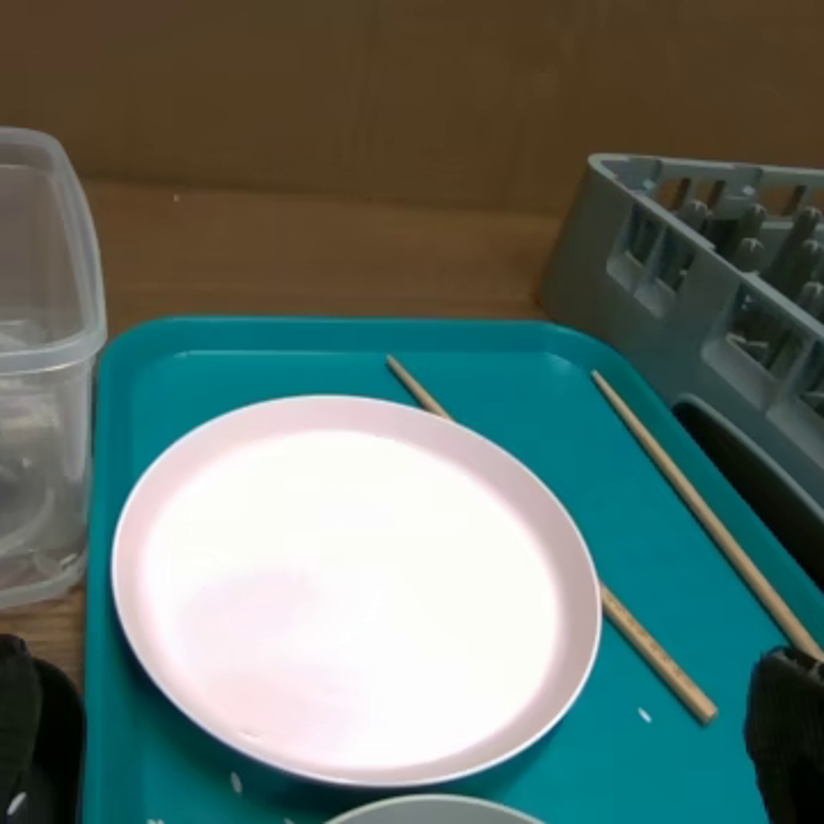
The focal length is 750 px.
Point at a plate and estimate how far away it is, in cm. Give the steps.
Pixel: (360, 605)
Edges: (122, 514), (589, 669)
Apparent span = sqrt((589 - 122)**2 + (669 - 514)**2) = 492 px
Real span ~ 18.0 cm
Depth = focal length * real span / apparent span = 750 * 18.0 / 492 = 27.4 cm
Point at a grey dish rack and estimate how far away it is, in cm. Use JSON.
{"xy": [756, 252], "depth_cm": 55.5}
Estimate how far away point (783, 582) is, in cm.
33.6
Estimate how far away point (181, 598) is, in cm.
27.0
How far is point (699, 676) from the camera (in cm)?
29.3
